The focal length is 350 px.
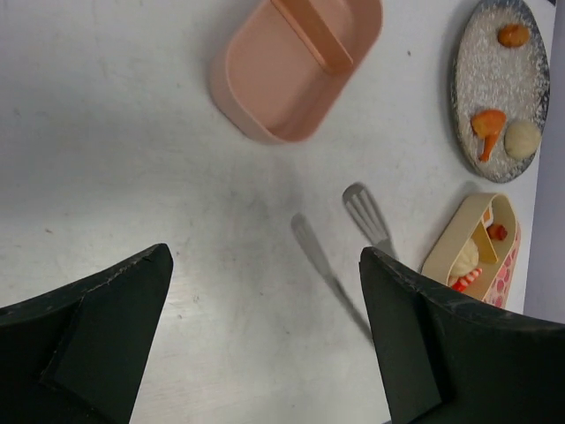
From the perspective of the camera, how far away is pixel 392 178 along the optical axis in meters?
0.42

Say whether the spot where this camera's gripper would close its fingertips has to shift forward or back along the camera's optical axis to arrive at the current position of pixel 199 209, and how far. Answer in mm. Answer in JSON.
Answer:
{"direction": "forward", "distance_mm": 150}

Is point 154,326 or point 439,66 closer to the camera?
point 154,326

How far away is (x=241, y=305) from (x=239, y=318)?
0.042ft

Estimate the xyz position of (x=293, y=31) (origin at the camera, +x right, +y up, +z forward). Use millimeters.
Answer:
(17, 174, 327)

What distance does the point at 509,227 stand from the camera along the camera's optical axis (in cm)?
51.8

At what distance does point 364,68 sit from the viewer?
1.258 ft

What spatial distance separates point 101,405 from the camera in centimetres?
9.4

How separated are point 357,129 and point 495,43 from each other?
0.30 metres

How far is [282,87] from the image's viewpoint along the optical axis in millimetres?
327

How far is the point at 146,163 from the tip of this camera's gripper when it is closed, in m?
0.17

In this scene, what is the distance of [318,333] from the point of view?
0.39 meters

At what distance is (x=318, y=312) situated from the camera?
0.38 metres

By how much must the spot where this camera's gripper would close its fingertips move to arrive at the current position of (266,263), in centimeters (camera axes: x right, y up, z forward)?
(-0.4, -3.1, 19.1)

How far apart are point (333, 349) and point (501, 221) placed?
332 millimetres

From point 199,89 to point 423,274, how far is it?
36.6 centimetres

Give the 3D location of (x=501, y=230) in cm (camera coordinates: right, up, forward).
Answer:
(33.5, -2.3, 50.9)

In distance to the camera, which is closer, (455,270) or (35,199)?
(35,199)

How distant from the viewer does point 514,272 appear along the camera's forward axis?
62.1 centimetres

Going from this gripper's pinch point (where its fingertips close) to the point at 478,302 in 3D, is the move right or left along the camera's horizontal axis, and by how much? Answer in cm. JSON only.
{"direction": "right", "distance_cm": 5.6}

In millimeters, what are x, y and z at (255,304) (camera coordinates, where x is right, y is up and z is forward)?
(-20, -87, 338)

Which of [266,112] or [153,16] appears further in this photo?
[266,112]

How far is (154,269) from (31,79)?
187 millimetres

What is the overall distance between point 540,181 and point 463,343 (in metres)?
0.77

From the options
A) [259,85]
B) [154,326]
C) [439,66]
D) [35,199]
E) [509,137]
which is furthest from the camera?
[509,137]

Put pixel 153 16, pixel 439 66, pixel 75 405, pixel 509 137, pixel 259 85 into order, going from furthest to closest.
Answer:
pixel 509 137 → pixel 439 66 → pixel 259 85 → pixel 153 16 → pixel 75 405

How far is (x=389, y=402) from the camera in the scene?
11.1 cm
